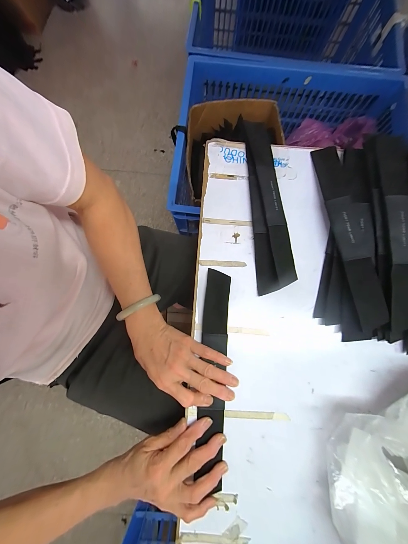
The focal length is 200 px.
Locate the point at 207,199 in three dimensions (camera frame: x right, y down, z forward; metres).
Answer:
(0.006, -0.127, 0.357)

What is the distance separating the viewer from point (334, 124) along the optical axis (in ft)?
2.990

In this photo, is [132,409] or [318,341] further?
[132,409]

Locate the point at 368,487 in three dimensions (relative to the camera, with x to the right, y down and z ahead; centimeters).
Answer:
(19.2, 25.1, 23.7)

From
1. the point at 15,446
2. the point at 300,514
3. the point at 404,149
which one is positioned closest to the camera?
the point at 300,514

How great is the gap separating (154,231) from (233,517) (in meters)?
0.462

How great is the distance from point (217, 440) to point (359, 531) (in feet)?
0.577

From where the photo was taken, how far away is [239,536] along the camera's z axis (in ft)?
0.875

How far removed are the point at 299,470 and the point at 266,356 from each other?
15.3 centimetres

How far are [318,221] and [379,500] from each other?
0.363 metres

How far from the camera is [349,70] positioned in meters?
0.728

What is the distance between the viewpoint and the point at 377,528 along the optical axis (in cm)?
22.3

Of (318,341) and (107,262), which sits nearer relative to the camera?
(107,262)

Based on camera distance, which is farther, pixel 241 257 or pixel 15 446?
pixel 15 446

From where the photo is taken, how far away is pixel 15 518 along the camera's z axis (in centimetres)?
23.6

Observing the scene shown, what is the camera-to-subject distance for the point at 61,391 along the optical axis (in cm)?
103.5

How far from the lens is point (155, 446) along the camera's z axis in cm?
27.7

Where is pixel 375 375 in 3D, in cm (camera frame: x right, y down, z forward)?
(25.7, 15.5, 30.5)

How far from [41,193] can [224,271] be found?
0.806 feet

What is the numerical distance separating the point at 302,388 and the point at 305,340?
0.226 feet

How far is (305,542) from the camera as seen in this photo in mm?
266

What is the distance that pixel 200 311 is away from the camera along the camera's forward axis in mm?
323

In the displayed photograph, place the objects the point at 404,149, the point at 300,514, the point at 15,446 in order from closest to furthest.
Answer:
the point at 300,514, the point at 404,149, the point at 15,446
